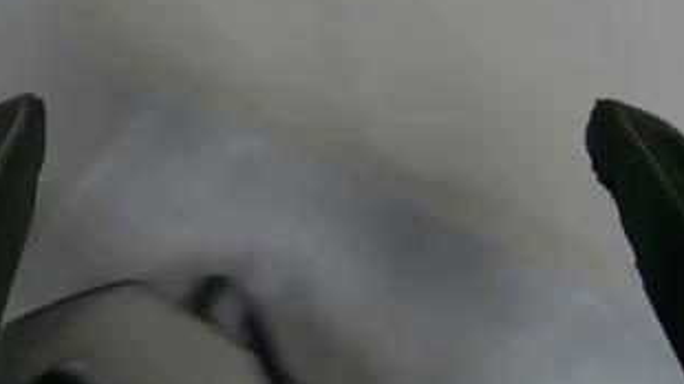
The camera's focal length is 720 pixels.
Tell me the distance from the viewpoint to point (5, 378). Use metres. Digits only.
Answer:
0.792
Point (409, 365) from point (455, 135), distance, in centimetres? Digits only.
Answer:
25.5
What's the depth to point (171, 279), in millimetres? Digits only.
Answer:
888
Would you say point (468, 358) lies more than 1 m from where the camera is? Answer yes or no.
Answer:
no
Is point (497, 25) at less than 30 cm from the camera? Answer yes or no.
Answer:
no
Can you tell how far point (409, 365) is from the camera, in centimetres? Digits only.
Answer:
79.7
